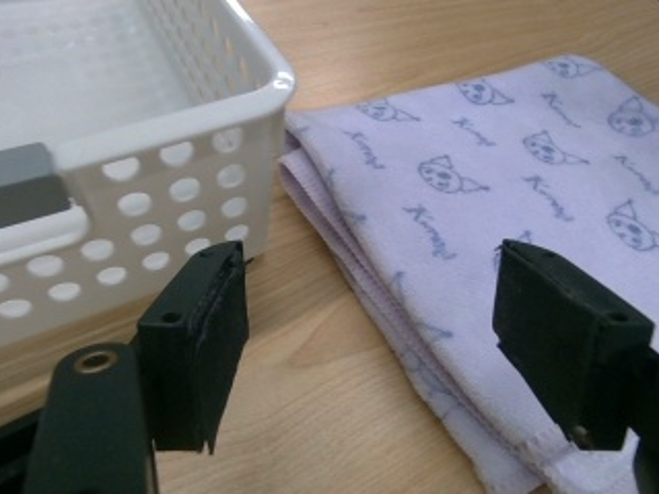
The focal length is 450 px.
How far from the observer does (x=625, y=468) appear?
0.117m

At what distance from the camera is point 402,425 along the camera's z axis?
0.496 ft

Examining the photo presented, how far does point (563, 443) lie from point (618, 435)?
0.060m

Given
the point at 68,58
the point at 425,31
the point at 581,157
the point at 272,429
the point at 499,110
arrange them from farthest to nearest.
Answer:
the point at 425,31 > the point at 68,58 > the point at 499,110 > the point at 581,157 > the point at 272,429

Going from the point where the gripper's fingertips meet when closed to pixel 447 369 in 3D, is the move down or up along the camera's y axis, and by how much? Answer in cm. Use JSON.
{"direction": "down", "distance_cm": 3.0}

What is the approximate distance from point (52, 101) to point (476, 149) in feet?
0.722

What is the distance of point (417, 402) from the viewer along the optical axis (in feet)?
0.512

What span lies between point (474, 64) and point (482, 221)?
0.572 feet

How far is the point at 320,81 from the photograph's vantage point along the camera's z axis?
27.3cm

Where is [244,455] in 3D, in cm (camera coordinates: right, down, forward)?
(-2.7, 6.7, 14.2)

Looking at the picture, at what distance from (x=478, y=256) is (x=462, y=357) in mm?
43

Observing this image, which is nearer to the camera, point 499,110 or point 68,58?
point 499,110

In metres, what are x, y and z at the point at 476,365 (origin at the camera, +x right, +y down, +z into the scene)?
(0.045, 0.036, 0.136)

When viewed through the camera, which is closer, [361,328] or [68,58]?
[361,328]

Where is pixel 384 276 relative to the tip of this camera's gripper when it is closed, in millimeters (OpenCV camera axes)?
(10, 3, 42)

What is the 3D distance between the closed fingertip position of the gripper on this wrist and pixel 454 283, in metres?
0.054

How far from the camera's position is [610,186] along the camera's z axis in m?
0.198

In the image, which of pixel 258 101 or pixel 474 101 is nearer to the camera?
pixel 258 101

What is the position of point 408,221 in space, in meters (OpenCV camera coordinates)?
(0.030, -0.010, 0.169)

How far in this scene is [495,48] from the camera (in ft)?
1.044

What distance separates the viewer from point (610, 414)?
0.226 feet

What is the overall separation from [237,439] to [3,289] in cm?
8.5

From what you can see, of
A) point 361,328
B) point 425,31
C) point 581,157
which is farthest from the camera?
point 425,31

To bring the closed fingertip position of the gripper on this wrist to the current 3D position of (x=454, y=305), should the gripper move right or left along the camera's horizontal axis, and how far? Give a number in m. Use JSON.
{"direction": "right", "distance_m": 0.033}

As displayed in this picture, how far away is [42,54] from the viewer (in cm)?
26.1

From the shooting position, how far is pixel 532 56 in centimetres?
31.6

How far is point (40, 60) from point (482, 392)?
0.290m
